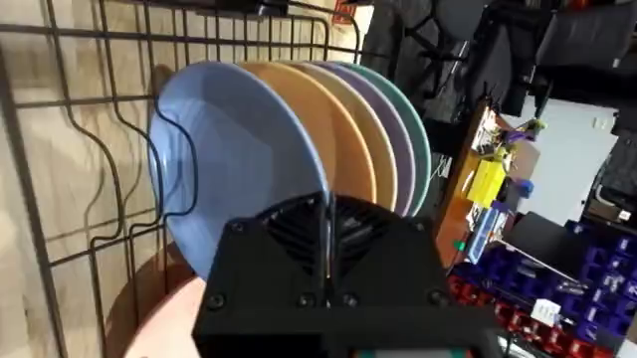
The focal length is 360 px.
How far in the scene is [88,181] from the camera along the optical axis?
26.7 cm

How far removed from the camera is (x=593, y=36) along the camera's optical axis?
6.605 ft

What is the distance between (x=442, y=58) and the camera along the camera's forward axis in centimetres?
310.2

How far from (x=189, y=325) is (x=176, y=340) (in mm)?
17

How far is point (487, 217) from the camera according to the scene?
2048mm

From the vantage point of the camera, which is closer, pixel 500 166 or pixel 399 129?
pixel 399 129

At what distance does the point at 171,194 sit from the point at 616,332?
513.5 cm

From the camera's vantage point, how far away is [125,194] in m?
0.291

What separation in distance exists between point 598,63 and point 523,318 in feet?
11.022

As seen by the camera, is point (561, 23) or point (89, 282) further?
point (561, 23)

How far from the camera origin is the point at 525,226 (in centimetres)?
293.6

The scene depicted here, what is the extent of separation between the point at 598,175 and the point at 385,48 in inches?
114.00

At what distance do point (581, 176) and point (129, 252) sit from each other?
15.161 feet

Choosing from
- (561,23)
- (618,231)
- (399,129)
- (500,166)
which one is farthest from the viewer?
(618,231)

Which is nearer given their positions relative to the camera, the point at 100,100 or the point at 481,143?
the point at 100,100

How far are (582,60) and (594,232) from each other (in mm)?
2756

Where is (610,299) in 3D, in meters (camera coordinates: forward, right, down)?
(3.903, 3.090, 1.357)

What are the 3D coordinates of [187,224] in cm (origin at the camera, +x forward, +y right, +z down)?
(26.4, -9.8, 3.7)

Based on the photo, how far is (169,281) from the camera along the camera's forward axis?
350 millimetres

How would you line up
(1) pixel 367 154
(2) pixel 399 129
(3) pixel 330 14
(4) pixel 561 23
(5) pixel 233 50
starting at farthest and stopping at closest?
(4) pixel 561 23
(3) pixel 330 14
(5) pixel 233 50
(2) pixel 399 129
(1) pixel 367 154

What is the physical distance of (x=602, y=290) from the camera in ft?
12.881

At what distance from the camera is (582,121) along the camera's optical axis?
385.5 cm

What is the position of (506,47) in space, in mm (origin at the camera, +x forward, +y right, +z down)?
(2452, 1235, -856)
